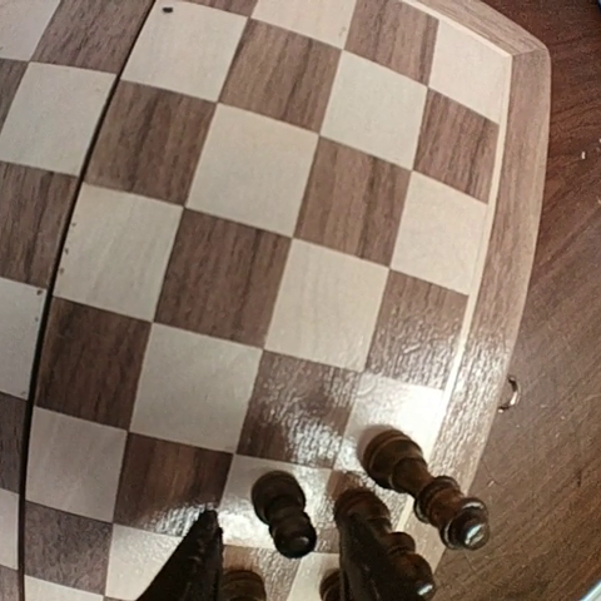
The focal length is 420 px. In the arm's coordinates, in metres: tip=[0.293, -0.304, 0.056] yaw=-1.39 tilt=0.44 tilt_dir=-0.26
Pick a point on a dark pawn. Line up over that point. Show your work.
Dark pawn: pixel (282, 511)
Spot straight below the gripper: (282, 531)
Error right in the image ≈ 0.001 m
Error up in the image ≈ 0.002 m
Image right, in the arm's axes = (cos(yaw), sin(yaw)) = (cos(-1.39), sin(-1.39)) = (0.180, -0.984)
Image up, in the arm's axes = (-sin(yaw), cos(yaw)) = (0.984, 0.180)
Move = error right × image right + error up × image up = 0.001 × (0.180, -0.984) + 0.002 × (0.984, 0.180) = (0.002, -0.001) m
Target = tip + move = (0.293, -0.304) + (0.002, -0.001) = (0.295, -0.305) m
Distance to move = √(0.002² + (-0.001)²) = 0.002 m
Lined up already (within 0.02 m)? 0.002 < 0.02, so yes
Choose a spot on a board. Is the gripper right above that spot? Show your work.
Board: pixel (243, 239)
Spot straight below the gripper: (282, 531)
Error right in the image ≈ -0.006 m
Error up in the image ≈ 0.071 m
Image right, in the arm's axes = (cos(yaw), sin(yaw)) = (cos(-1.39), sin(-1.39)) = (0.180, -0.984)
Image up, in the arm's axes = (-sin(yaw), cos(yaw)) = (0.984, 0.180)
Move = error right × image right + error up × image up = -0.006 × (0.180, -0.984) + 0.071 × (0.984, 0.180) = (0.069, 0.019) m
Target = tip + move = (0.293, -0.304) + (0.069, 0.019) = (0.362, -0.285) m
Distance to move = √(0.069² + 0.019²) = 0.072 m
Lined up (within 0.02 m)? 0.072 ≥ 0.02, so no
